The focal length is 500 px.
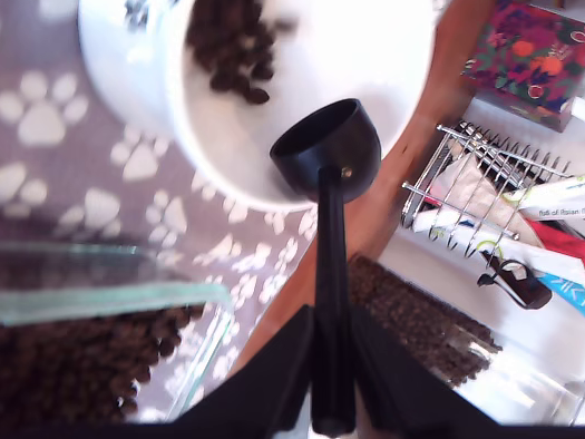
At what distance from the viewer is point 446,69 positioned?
1.742 feet

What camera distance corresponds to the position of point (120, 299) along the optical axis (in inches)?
7.38

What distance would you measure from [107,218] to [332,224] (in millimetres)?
128

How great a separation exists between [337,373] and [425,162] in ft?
1.738

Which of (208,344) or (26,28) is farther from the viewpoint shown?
(208,344)

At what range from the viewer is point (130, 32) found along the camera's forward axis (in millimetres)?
188

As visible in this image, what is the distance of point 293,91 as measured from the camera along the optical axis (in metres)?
0.236

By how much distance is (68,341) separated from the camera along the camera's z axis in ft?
0.683

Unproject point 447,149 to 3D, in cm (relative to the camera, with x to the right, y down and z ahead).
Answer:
(18.6, -8.4, 59.4)

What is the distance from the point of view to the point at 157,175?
261 mm

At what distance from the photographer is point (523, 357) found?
574 millimetres

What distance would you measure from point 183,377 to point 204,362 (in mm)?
127

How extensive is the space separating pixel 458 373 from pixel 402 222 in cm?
18.1

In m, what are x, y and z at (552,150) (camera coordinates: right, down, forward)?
(0.325, -0.086, 0.615)

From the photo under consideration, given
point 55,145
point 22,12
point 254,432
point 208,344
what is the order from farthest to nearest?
point 208,344, point 55,145, point 22,12, point 254,432

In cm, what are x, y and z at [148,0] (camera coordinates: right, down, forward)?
(-5.0, -7.7, 18.2)

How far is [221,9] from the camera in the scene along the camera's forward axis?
19.1cm

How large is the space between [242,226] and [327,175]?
0.532 feet

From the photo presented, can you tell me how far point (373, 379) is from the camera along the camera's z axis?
9.4 cm

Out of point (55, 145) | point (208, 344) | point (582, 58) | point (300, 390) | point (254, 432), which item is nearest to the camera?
point (254, 432)

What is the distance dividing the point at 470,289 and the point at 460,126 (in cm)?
20.1

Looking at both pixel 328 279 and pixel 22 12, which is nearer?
pixel 328 279

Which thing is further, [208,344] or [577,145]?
[577,145]
